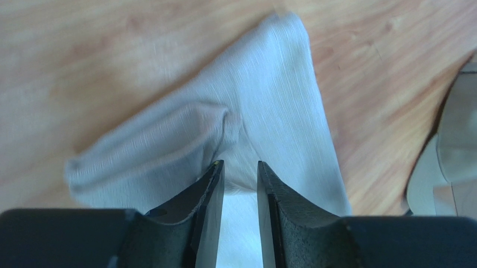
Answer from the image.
(1) Left or right of the gripper: the tan cap at (x=446, y=166)?
Options: left | right
Solution: right
(2) The gripper needs to line up with the cloth at (x=242, y=117); what side-to-side move does that take?
Solution: right 1 millimetre
(3) How much distance separates the camera from the tan cap at (x=446, y=166)?
Options: 380 millimetres | 684 millimetres
Solution: 380 millimetres
(4) Along the approach direction, how far is the cloth at (x=242, y=117) past the fingertips?
Options: 16 millimetres | 66 millimetres | 32 millimetres
Solution: 32 millimetres
